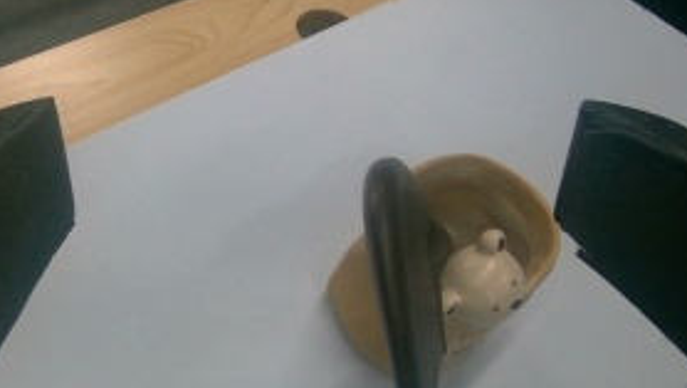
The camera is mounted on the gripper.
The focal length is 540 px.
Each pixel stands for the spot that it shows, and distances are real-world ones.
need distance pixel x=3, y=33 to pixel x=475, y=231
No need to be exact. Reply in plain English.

Roughly 128 cm.

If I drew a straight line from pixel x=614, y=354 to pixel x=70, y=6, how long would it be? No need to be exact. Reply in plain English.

Approximately 136 cm.

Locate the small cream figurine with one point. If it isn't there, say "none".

x=478, y=278

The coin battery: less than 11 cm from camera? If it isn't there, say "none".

none

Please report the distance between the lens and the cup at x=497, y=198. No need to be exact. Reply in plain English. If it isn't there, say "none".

That's 25 cm.

